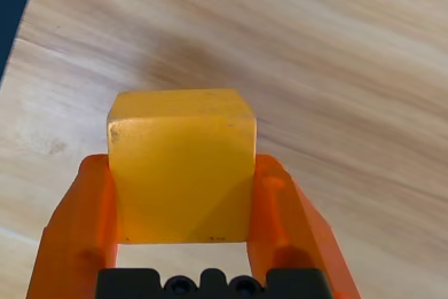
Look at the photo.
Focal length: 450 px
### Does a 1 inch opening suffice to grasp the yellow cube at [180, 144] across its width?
No.

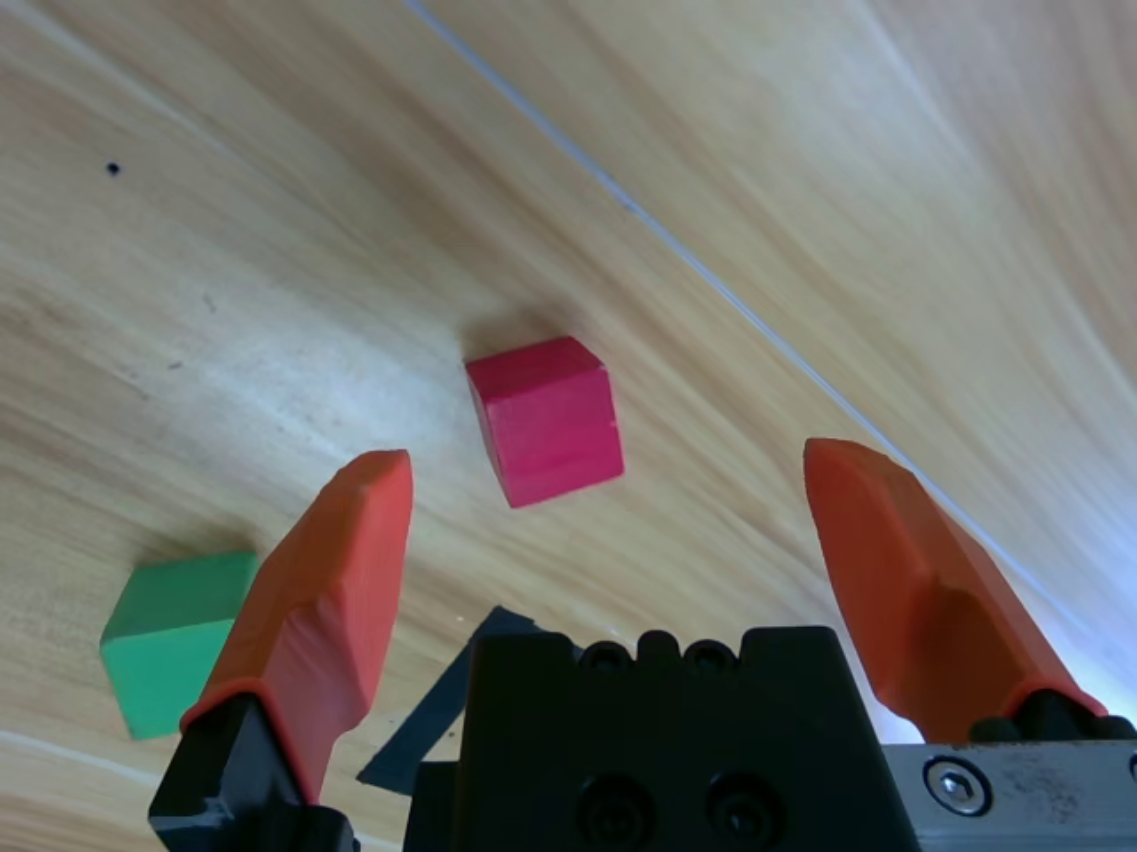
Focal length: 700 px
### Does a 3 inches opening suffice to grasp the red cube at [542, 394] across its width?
Yes.

